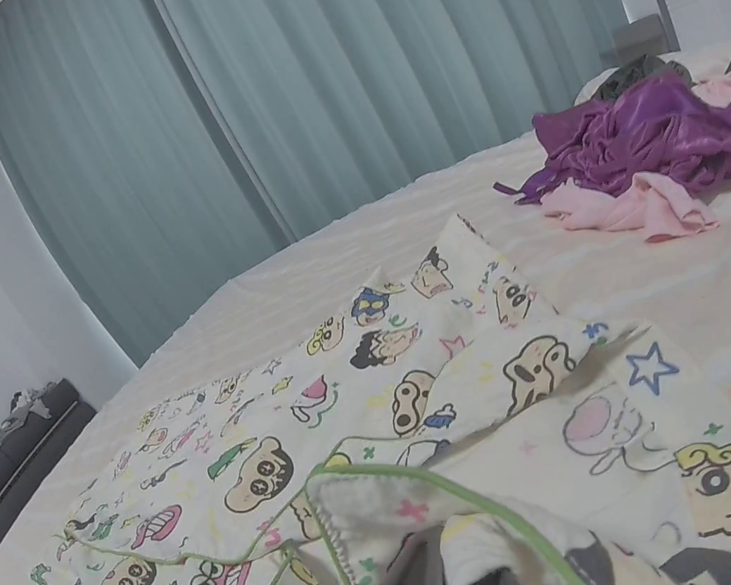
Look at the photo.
How far does the spot at (232,227) lie from the point of view of this shot?
Answer:
Roughly 1.8 m
I want to know how far the spot at (700,209) is from the spot at (153,170).
Answer:
Roughly 2.1 m
Tell me the distance from the viewpoint to the spot at (379,78).
Answer:
Roughly 1.4 m
the spot at (625,177) or the spot at (549,188) nearer to camera
Answer:
The spot at (625,177)
Is the distance from the camera to the spot at (362,29) greater than the distance to the spot at (700,209)? True or false?
Answer:
True
Does the gap between the lens and the spot at (153,170) exceed 3 m? True or false?
Answer:
False
